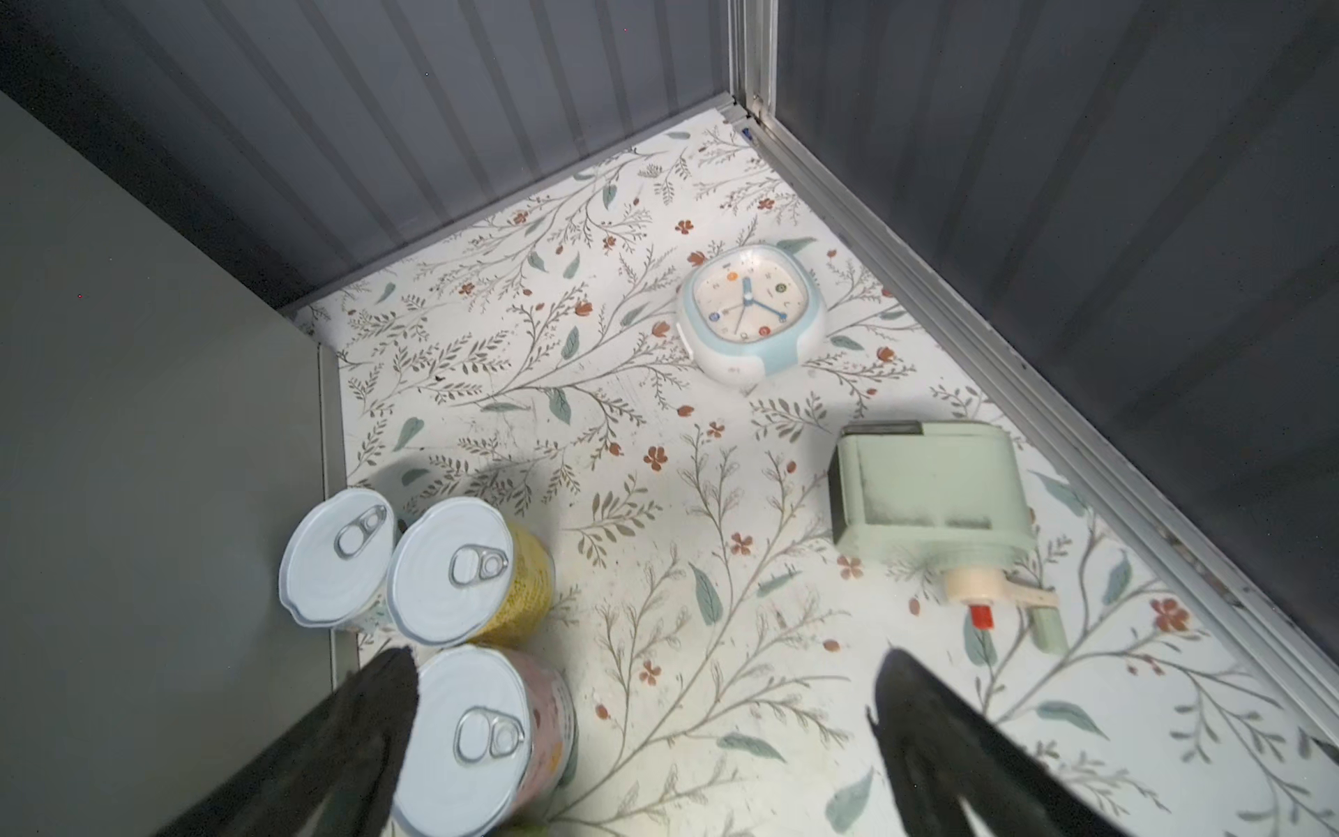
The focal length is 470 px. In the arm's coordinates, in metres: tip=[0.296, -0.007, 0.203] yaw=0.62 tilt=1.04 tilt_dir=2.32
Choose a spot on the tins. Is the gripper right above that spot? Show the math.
Tins: pixel (448, 572)
Going straight down, the gripper lands at: (715, 705)
Offset right in the picture ≈ -0.136 m
Offset up in the picture ≈ 0.059 m
Picture right, in the arm's axes = (cos(yaw), sin(yaw)) = (cos(0.62), sin(0.62)) = (0.814, 0.581)
Picture up, in the arm's axes = (-sin(yaw), cos(yaw)) = (-0.581, 0.814)
Move = offset right · picture right + offset up · picture up = -0.136 · (0.814, 0.581) + 0.059 · (-0.581, 0.814) = (-0.145, -0.031) m
Target = tip + move = (0.296, -0.007) + (-0.145, -0.031) = (0.151, -0.038) m
Distance to move = √((-0.145)² + (-0.031)²) = 0.148 m
Lined up (within 0.02 m)? 0.148 ≥ 0.02, so no
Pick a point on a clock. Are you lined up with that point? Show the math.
Clock: pixel (750, 311)
Going straight down, the gripper lands at: (715, 705)
Offset right in the picture ≈ 0.047 m
Offset up in the picture ≈ 0.226 m
Picture right, in the arm's axes = (cos(yaw), sin(yaw)) = (cos(0.62), sin(0.62)) = (0.814, 0.581)
Picture up, in the arm's axes = (-sin(yaw), cos(yaw)) = (-0.581, 0.814)
Move = offset right · picture right + offset up · picture up = 0.047 · (0.814, 0.581) + 0.226 · (-0.581, 0.814) = (-0.093, 0.211) m
Target = tip + move = (0.296, -0.007) + (-0.093, 0.211) = (0.203, 0.204) m
Distance to move = √((-0.093)² + 0.211²) = 0.231 m
Lined up (within 0.02 m)? 0.231 ≥ 0.02, so no
